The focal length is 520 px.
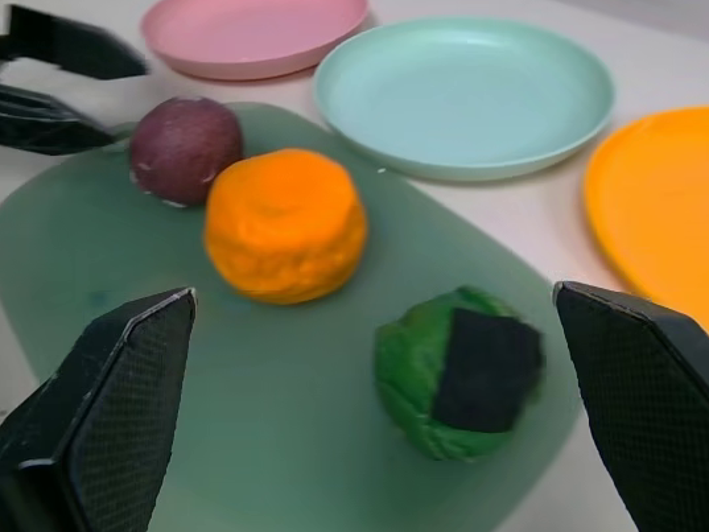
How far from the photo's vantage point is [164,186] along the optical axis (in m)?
0.268

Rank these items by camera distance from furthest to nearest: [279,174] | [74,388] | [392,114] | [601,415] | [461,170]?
[392,114] → [461,170] → [279,174] → [601,415] → [74,388]

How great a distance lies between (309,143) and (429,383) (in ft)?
0.694

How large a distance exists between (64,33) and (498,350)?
28.3 cm

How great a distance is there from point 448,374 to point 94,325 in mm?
114

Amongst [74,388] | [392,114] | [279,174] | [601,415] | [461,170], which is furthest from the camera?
[392,114]

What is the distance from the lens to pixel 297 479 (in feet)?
0.617

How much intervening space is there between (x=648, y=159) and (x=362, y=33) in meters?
0.225

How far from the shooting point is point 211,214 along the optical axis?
0.215 metres

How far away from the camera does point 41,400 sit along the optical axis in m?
0.059

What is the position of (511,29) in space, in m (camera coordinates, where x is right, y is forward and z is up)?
(0.118, 0.397, 0.178)

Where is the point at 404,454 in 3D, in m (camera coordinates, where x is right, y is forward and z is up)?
(0.019, 0.194, -0.070)

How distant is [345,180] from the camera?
0.738ft

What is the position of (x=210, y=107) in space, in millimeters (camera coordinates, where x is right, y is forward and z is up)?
(-76, 273, 84)

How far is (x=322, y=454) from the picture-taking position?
0.194 m

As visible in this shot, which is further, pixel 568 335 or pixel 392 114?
pixel 392 114

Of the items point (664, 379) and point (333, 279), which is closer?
point (664, 379)

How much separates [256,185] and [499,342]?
0.116m

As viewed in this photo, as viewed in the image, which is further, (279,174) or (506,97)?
(506,97)

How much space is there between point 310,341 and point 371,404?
41mm

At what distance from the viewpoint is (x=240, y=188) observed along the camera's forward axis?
8.54 inches

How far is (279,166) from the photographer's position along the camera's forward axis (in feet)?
0.737

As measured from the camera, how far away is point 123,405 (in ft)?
0.215
